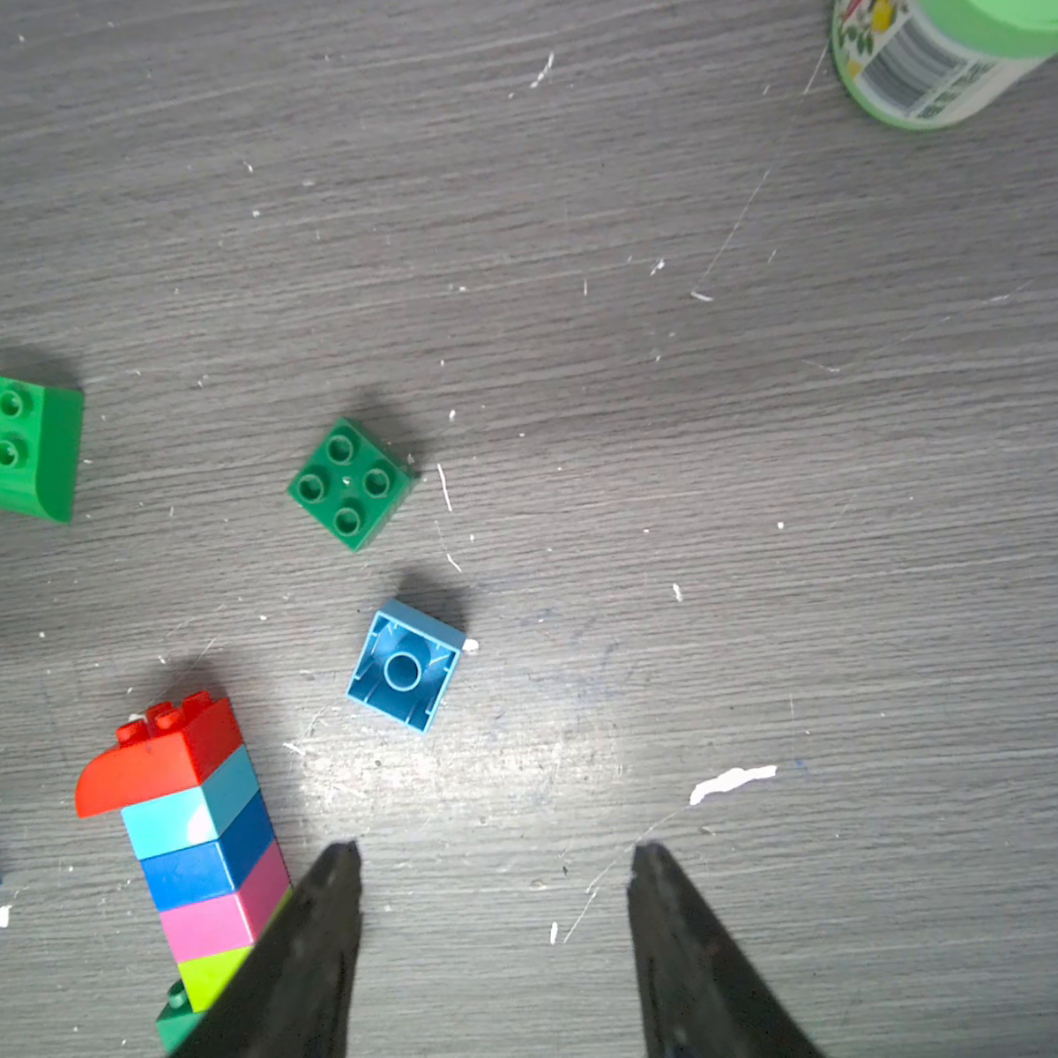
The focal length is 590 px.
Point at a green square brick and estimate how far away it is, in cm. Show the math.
Position in the image: (353, 483)
Edges: (319, 523), (384, 444)
Span in the image = √((384 − 319)² + (523 − 444)²) = 102 px
True span ≈ 3.4 cm
Depth = focal length × true span / span in the image = 590 × 3.4 / 102 = 19.7 cm
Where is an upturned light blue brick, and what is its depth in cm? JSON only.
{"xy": [403, 666], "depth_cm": 21.1}
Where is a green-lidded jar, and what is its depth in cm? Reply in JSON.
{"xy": [954, 55], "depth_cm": 16.1}
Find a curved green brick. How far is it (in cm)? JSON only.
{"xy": [12, 448], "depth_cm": 20.5}
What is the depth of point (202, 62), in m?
0.209
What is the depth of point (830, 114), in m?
0.197
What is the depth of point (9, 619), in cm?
23.8
